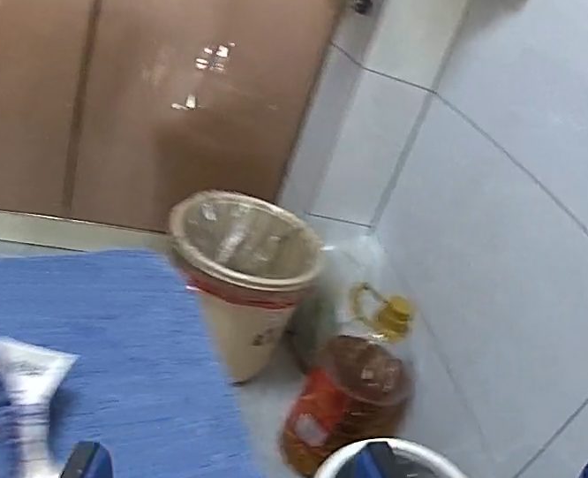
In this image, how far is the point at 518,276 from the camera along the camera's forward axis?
0.676 metres

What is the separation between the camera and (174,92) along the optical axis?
103.9 centimetres

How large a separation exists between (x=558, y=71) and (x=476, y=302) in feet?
1.138

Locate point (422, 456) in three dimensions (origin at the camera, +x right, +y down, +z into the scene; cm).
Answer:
(17.5, 28.0, 66.2)

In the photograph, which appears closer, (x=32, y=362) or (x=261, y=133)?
(x=32, y=362)

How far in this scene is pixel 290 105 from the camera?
1.112 metres

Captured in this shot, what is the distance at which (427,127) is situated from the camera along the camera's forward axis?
37.41 inches

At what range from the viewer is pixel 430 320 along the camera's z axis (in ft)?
2.780

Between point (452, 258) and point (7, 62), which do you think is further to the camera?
point (7, 62)

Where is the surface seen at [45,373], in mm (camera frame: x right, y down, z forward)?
(-147, 77, 289)

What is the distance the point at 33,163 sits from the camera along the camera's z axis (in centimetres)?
104.7

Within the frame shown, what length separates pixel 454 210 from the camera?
84.0 cm

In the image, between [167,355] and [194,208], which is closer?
[167,355]

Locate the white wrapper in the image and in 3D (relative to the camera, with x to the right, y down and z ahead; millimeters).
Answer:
(26,396), at (-152, 87, 271)

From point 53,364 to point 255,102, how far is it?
0.873m

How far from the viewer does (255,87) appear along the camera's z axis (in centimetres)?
107.2

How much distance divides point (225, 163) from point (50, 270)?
0.765 m

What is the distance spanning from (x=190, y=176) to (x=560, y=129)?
768 mm
